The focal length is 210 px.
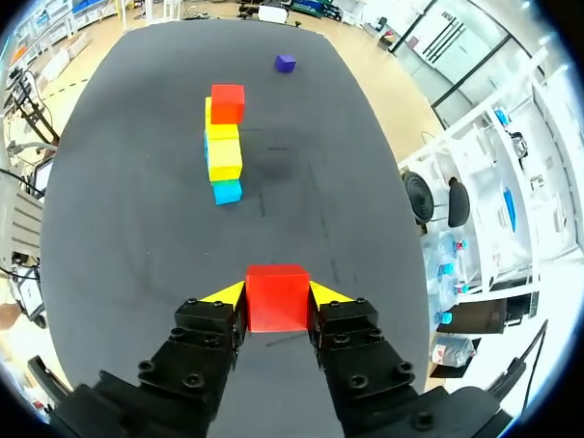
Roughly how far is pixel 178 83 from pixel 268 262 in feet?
1.146

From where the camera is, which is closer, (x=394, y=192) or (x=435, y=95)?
(x=394, y=192)

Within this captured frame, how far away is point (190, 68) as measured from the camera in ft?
0.931

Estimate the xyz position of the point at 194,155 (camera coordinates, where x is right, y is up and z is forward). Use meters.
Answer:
(-0.134, 0.086, 0.249)

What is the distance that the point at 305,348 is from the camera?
23.3cm

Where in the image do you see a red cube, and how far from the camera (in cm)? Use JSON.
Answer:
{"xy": [275, 310], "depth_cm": 9.3}

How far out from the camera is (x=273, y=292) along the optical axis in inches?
3.71

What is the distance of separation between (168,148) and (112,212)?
0.399 ft

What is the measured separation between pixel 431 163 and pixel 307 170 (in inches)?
54.04

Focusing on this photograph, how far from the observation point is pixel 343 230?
0.295m

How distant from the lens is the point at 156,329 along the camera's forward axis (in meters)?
0.178

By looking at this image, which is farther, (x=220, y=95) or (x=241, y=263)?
(x=241, y=263)

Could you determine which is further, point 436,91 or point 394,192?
point 436,91

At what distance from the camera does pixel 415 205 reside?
3.174 ft

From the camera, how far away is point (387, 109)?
5.859 feet

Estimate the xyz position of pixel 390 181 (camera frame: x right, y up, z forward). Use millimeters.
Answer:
(192, 70, 360)

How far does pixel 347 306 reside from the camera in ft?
0.256

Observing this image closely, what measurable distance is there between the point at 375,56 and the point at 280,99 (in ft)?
10.751
